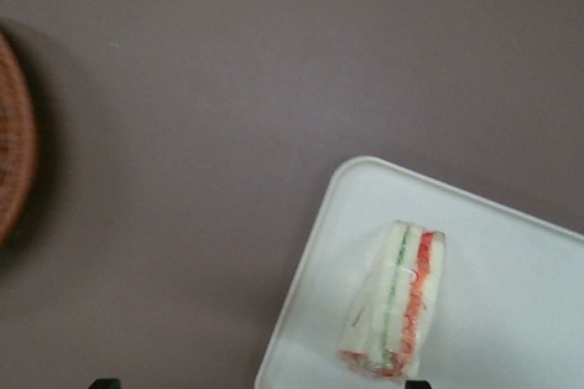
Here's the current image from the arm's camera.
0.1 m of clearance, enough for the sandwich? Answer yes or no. yes
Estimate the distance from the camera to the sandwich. 0.389 m
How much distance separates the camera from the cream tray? 0.440 m
